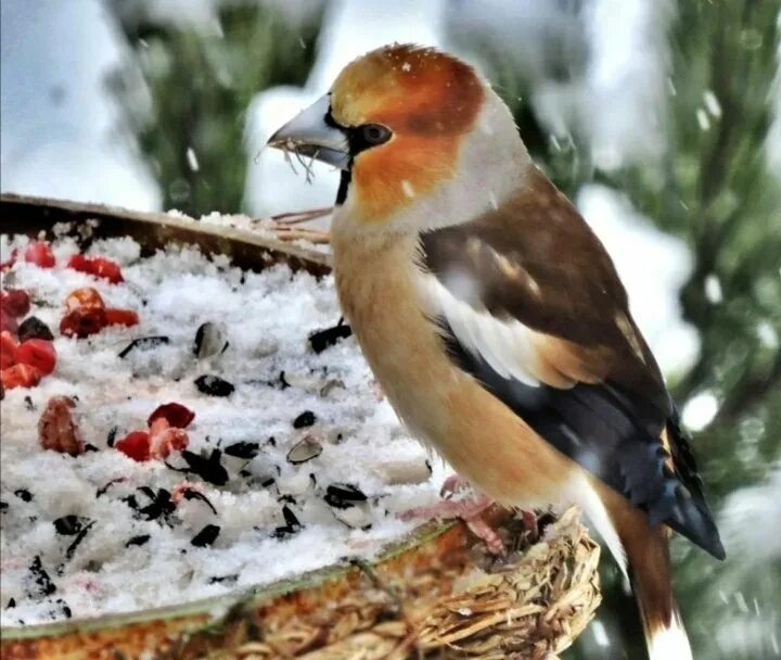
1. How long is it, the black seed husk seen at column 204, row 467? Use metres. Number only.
0.015
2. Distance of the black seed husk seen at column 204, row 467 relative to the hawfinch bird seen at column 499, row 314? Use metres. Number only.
0.083
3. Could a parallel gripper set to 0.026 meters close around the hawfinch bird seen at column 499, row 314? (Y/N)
N
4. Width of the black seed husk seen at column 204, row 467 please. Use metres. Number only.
0.007
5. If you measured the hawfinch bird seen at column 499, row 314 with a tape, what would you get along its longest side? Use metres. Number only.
0.161
